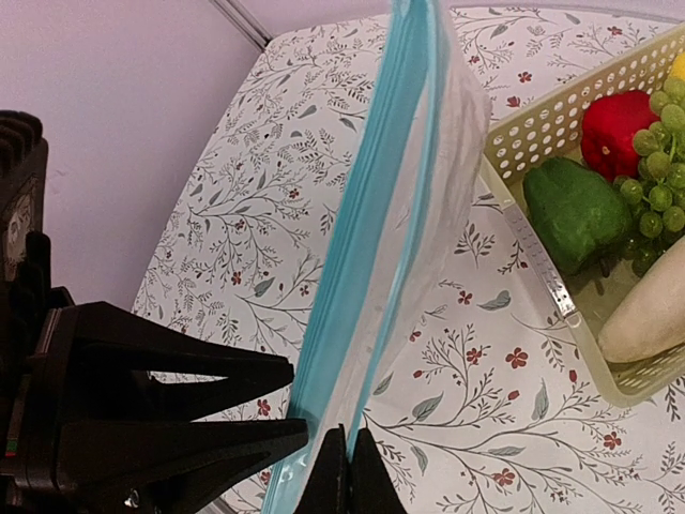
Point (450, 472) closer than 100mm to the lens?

no

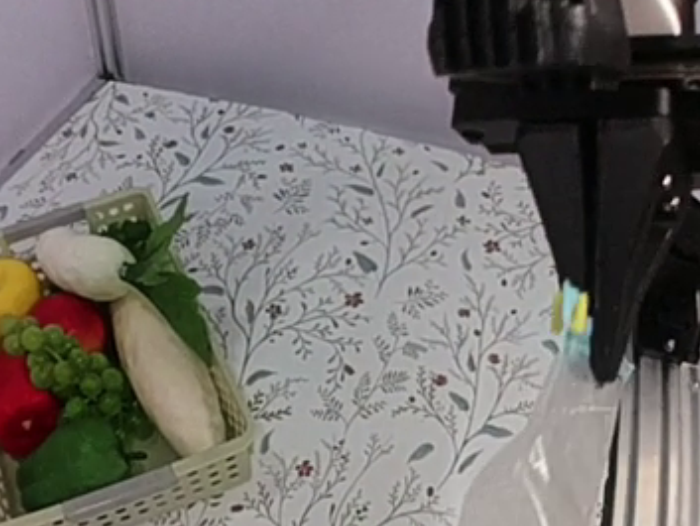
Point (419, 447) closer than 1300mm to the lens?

yes

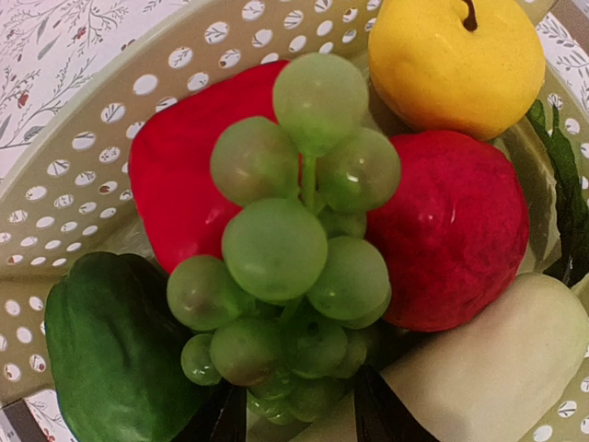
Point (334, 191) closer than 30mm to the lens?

no

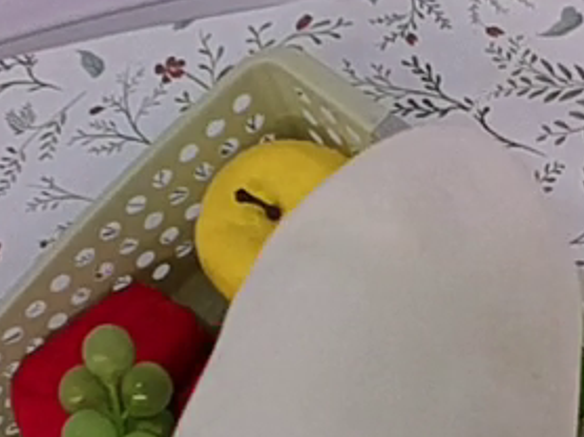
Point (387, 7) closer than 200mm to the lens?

no

